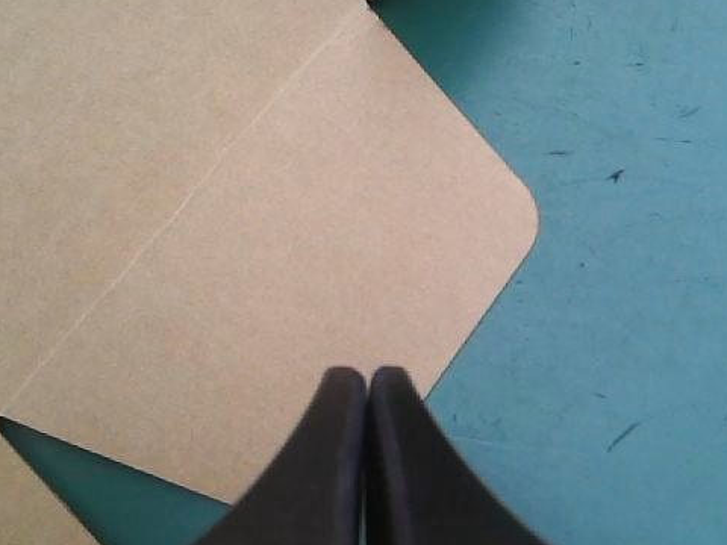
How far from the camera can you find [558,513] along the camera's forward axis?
205 millimetres

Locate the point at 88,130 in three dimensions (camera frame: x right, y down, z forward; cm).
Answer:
(-9.4, -4.8, 25.3)

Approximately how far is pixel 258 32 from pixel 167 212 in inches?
2.88

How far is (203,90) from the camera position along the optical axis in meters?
0.255

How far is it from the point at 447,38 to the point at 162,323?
13.4cm

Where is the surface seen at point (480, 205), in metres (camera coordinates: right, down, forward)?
(0.037, -0.021, 0.234)

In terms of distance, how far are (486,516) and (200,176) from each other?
187mm

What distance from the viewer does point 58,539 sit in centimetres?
21.3

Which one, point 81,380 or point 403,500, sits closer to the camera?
point 403,500

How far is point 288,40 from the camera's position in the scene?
10.17 inches

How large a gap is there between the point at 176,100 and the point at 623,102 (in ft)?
0.489

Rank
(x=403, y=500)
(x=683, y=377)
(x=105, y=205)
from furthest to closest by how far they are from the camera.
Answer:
(x=105, y=205), (x=683, y=377), (x=403, y=500)

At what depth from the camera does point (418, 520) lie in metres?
0.079

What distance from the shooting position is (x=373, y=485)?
3.92 inches

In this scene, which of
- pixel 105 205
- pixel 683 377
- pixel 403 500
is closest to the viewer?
pixel 403 500

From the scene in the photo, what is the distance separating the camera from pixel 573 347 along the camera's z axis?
8.59 inches

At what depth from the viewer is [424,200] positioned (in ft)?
0.773

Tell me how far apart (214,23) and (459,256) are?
0.403ft

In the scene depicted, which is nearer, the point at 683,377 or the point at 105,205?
the point at 683,377

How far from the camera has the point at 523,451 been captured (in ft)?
0.691

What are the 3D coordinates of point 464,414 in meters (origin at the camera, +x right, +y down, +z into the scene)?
(0.028, 0.040, 0.215)

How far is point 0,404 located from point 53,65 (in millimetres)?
119
